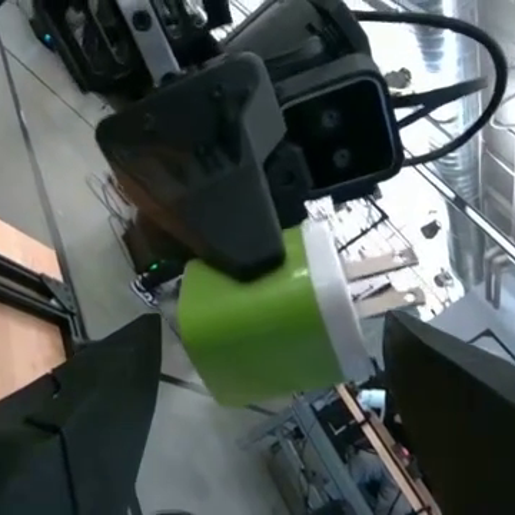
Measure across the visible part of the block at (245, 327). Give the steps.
Real size ≈ 3.8 cm
Edges: (185, 347), (350, 295)
Size in the image = √((350 - 185)² + (347 - 295)²) = 173 px
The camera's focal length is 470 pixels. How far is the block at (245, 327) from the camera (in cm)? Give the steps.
Depth = focal length × real size / size in the image = 470 × 3.8 / 173 = 10.3 cm
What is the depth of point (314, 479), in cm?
308.3
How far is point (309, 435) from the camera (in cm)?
308.2
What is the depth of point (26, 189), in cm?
300.6
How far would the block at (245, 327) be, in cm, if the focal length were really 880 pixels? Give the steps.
Depth = focal length × real size / size in the image = 880 × 3.8 / 173 = 19.3 cm
